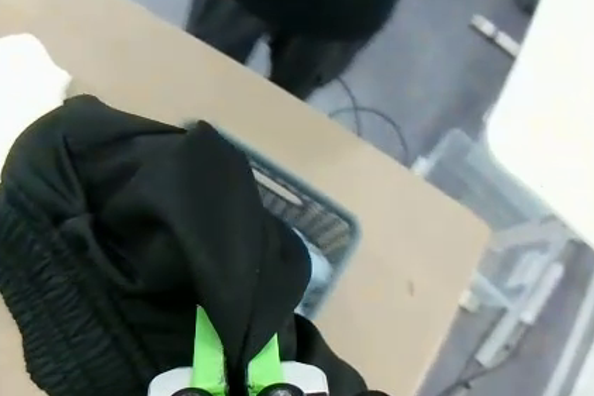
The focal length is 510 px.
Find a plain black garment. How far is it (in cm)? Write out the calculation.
Pixel: (306, 62)
Edges: (192, 5), (342, 74)
Size in the image = √((342 − 192)² + (74 − 5)²) = 165 px
Real size ≈ 31.7 cm
Distance = focal length × real size ÷ size in the image = 510 × 31.7 ÷ 165 = 98.0 cm
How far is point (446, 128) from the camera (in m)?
1.726
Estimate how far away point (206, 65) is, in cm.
67.4
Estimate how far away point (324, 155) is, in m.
0.666
